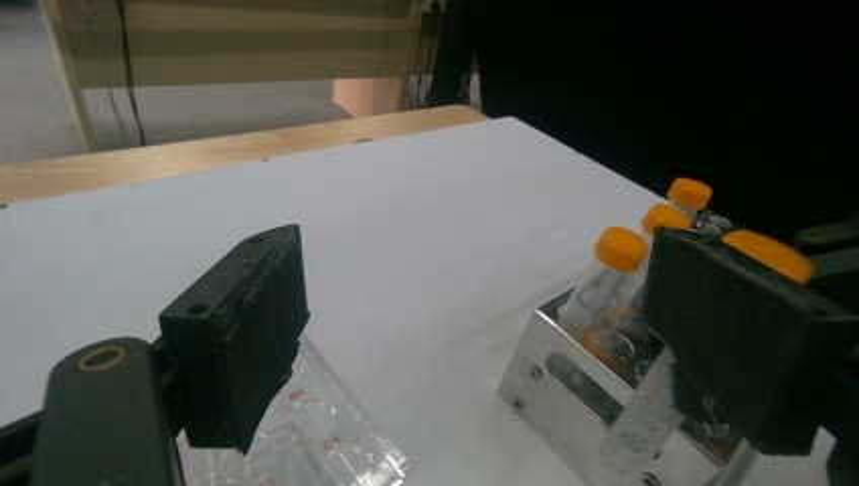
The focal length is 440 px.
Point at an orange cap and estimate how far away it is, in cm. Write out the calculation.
Position in the image: (620, 248)
Edges: (610, 267), (631, 232)
Apparent size = √((631 - 610)² + (267 - 232)²) = 41 px
Physical size ≈ 1.9 cm
Depth = focal length × physical size / apparent size = 440 × 1.9 / 41 = 20.4 cm
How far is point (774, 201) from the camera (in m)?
0.904
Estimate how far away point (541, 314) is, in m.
0.229
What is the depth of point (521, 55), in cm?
138.5
